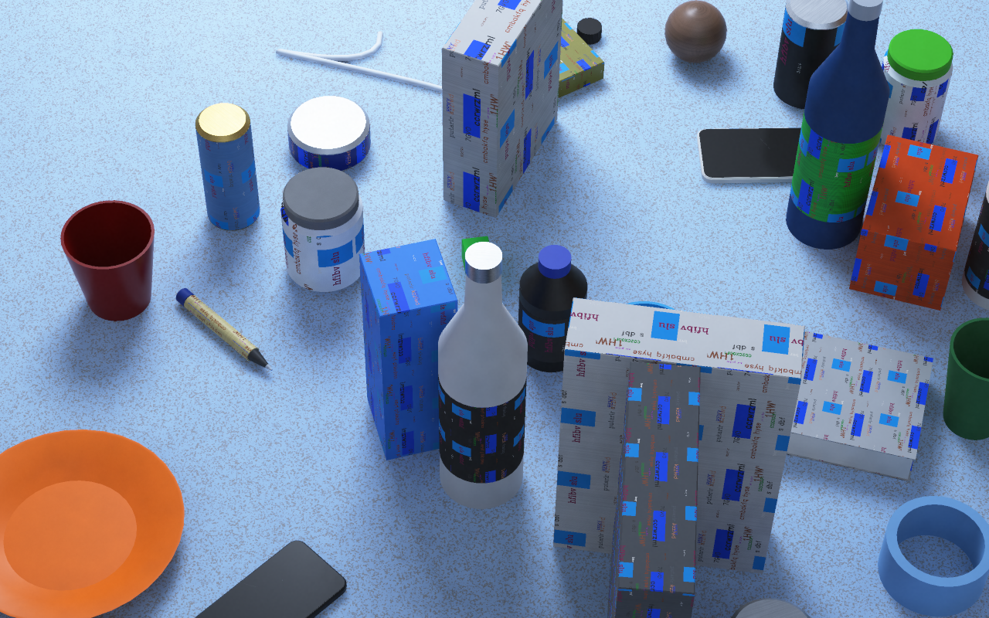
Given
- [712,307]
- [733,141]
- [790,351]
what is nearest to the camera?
[790,351]

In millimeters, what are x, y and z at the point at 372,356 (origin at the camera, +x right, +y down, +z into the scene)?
(-108, 42, 1864)

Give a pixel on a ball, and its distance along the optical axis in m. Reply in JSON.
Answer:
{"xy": [695, 31], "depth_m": 2.222}

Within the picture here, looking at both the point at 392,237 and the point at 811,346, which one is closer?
the point at 811,346

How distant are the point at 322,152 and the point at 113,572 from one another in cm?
51.4

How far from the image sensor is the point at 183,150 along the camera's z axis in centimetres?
217.8

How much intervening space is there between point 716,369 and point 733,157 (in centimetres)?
56.8

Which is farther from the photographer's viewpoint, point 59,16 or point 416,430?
point 59,16

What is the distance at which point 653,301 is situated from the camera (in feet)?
6.731

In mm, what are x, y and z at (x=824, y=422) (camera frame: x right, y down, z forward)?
(302, 103, 1915)

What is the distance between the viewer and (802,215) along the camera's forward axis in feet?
6.821

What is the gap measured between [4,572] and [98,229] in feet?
1.193

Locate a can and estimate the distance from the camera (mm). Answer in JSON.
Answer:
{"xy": [329, 133], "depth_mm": 2147}

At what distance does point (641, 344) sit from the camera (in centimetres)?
165.7

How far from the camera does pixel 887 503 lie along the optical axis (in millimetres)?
1900

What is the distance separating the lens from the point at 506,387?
69.46 inches

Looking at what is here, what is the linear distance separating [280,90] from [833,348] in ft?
2.181

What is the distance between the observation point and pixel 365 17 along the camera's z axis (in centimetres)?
231.3

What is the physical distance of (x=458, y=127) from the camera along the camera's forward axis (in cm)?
204.6
